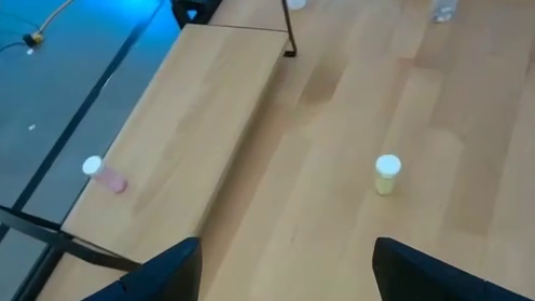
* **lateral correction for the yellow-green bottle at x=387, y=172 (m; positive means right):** 0.138
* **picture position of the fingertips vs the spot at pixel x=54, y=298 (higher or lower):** higher
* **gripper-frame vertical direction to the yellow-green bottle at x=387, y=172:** down
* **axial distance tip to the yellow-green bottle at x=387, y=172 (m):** 0.281
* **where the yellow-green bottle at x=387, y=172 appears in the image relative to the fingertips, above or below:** above
